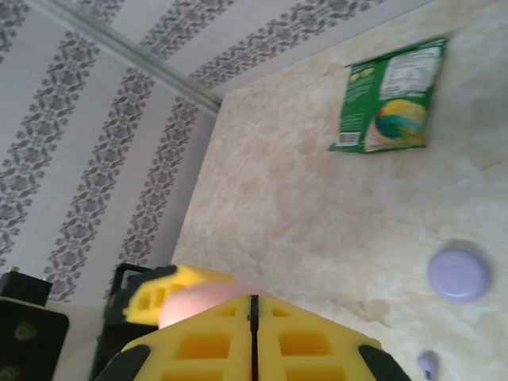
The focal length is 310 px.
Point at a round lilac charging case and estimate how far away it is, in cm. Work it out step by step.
Position in the image: (459, 274)
Opposite edges: (459, 249), (459, 302)
Size in pixels = 302 − 249 = 53 px
Physical size ≈ 4.7 cm
Distance from the camera = focal length × physical size / size in pixels = 310 × 4.7 / 53 = 27.5 cm
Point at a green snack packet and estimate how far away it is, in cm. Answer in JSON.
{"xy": [390, 86], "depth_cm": 39.7}
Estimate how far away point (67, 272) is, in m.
0.65
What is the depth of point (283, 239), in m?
0.49
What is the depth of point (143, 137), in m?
0.76
